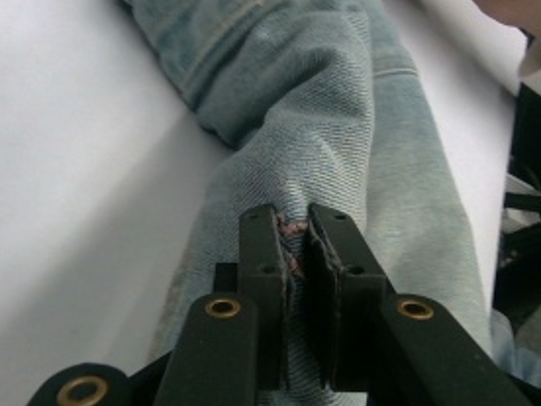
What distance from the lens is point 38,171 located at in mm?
138

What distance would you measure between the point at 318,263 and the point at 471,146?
0.820 ft

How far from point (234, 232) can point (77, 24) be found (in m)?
0.115

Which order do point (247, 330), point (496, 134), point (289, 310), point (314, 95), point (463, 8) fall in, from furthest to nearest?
point (463, 8)
point (496, 134)
point (314, 95)
point (289, 310)
point (247, 330)

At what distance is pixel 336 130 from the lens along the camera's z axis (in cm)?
14.1

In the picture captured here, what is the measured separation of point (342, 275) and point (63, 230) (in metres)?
0.099

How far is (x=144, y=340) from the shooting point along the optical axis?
13.5cm

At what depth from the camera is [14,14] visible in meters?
0.156

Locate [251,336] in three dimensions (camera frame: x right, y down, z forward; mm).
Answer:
(-3, 20, 64)

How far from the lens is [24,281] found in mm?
123

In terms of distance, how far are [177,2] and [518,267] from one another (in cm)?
49.6

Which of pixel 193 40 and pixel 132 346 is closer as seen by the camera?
pixel 132 346

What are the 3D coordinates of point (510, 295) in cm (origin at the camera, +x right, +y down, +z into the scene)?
(28.9, 11.1, 51.8)

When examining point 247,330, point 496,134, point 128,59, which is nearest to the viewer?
point 247,330

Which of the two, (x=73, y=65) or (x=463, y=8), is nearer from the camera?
(x=73, y=65)

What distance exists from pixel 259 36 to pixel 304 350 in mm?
116

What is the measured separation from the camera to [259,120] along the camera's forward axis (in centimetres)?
16.6

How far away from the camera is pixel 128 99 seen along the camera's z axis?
0.168 meters

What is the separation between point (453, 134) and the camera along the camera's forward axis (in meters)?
0.292

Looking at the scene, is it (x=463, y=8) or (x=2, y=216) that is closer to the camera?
(x=2, y=216)

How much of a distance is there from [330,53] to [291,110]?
0.024 metres

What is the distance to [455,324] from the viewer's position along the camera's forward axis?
0.223 ft

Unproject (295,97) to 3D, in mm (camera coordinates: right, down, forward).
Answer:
(9, -37, 152)
